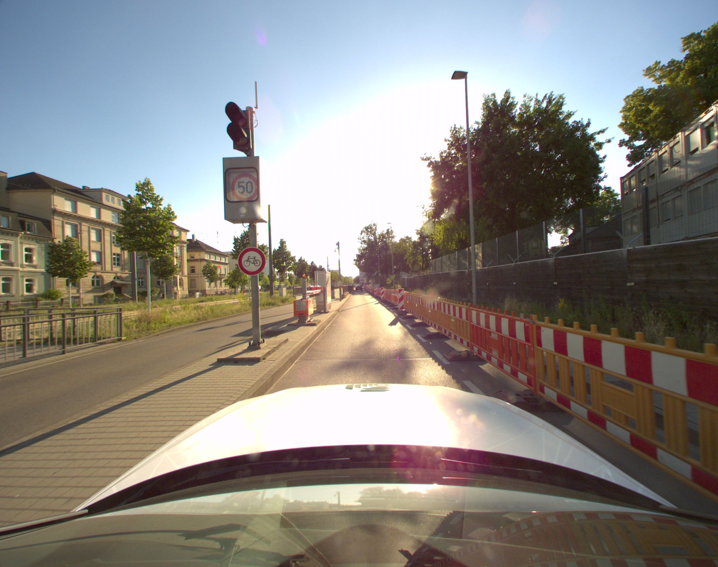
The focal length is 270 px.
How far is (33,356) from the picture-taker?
219 inches

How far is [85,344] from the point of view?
24.1ft

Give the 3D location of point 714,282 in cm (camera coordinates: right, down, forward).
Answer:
(640, 0, 490)

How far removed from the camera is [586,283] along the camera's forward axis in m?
7.78

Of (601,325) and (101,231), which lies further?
(101,231)

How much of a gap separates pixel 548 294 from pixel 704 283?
4.35 meters

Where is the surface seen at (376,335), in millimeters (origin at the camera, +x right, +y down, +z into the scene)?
(360, 1605, 8086)

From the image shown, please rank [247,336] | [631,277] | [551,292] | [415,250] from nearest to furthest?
[631,277]
[247,336]
[551,292]
[415,250]

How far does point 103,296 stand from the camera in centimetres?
4114

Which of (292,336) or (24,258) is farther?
(24,258)

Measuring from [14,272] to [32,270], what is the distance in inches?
118

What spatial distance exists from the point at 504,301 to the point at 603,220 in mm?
4577

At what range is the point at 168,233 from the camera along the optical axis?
11162 millimetres

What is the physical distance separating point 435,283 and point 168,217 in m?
18.9

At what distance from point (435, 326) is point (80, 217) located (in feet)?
185

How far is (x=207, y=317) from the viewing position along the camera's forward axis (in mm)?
12522

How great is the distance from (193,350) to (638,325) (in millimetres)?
10447

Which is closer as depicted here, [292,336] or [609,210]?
[292,336]

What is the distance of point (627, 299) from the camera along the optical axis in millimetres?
6528

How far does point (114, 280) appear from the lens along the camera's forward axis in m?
46.5

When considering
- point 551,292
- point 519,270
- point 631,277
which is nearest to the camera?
point 631,277

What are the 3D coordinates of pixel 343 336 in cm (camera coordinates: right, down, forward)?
(-62, 161, 807)

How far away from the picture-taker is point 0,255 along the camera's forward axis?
30765 mm
